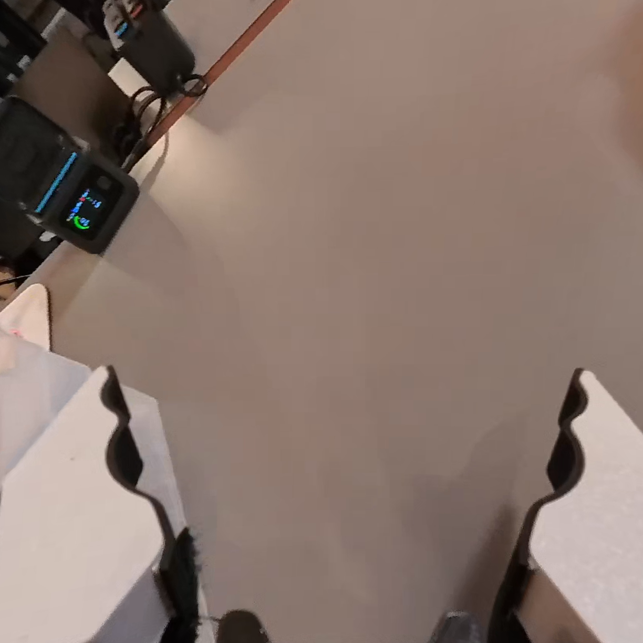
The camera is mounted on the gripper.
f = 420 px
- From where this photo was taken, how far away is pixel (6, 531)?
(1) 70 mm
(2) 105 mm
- (1) 70 mm
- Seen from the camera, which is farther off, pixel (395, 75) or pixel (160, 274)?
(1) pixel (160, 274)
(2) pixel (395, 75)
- (1) pixel (160, 274)
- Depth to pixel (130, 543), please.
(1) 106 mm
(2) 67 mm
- (2) 67 mm
